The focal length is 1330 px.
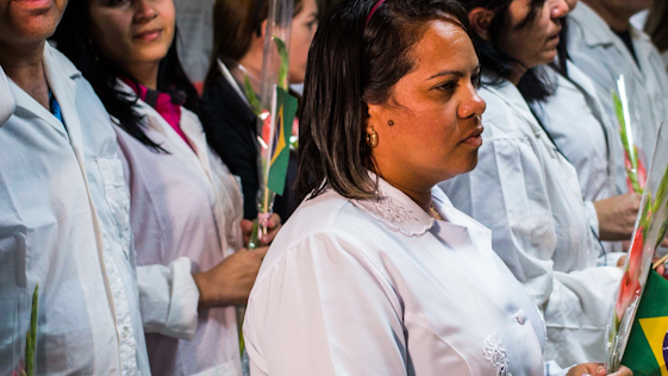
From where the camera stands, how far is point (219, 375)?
2.52m

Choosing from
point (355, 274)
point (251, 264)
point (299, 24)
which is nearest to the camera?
point (355, 274)

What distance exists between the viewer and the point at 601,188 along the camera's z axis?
118 inches

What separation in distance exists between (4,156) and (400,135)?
624 mm

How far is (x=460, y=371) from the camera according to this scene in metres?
1.74

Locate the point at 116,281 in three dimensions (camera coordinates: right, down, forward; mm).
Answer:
(-343, 148, 2125)

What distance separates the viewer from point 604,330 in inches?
102

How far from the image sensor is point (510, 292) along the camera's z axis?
74.9 inches

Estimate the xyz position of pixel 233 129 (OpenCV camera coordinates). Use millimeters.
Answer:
(-210, -124, 2850)

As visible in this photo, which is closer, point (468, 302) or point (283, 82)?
point (468, 302)

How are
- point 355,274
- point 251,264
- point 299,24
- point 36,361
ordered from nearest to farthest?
point 355,274, point 36,361, point 251,264, point 299,24

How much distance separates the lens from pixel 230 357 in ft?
8.41

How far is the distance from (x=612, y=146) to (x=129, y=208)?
4.24 feet

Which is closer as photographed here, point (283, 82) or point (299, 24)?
point (283, 82)

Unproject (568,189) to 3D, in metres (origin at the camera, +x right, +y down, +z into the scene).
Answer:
(0.47, 0.00, 2.63)

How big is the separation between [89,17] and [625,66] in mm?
1412

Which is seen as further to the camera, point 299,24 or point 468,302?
point 299,24

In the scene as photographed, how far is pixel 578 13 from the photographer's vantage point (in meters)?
3.35

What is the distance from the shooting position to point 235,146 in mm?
2793

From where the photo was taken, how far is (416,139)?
1844mm

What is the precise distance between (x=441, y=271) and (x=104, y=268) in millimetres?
596

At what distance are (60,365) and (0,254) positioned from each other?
189 millimetres

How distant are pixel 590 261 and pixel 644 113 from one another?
2.57 ft
